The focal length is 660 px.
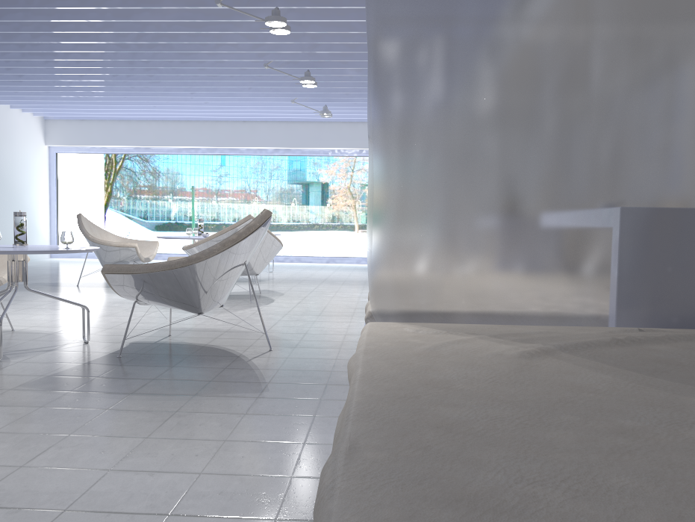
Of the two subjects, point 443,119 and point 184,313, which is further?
point 184,313

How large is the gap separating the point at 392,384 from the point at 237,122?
35.7 ft

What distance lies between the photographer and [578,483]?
2.32 feet

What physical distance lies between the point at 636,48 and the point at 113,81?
8032 millimetres

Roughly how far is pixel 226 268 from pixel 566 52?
1981 millimetres

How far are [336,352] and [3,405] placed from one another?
1.63m

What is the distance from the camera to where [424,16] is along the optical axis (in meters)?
2.01

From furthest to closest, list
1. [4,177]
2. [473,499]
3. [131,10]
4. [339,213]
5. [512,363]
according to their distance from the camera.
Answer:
[339,213]
[4,177]
[131,10]
[512,363]
[473,499]

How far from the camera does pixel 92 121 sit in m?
11.7

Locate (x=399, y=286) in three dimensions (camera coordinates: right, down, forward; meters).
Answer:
(0.16, 0.08, 2.02)

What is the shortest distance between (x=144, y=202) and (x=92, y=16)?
789cm

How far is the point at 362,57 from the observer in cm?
717

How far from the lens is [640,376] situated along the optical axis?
1.26m

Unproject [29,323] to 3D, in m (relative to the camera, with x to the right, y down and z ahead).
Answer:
(-2.09, 0.41, 4.34)

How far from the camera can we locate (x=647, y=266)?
78.9 inches

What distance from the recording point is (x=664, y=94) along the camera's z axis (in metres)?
1.97

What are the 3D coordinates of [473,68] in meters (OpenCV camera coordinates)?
(0.38, -0.59, 2.03)

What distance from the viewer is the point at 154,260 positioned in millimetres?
11826

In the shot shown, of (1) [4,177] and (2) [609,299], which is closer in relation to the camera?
(2) [609,299]

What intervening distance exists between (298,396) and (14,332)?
2.28 m

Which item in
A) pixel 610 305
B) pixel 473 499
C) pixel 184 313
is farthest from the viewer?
pixel 184 313

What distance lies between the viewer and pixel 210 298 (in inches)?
134
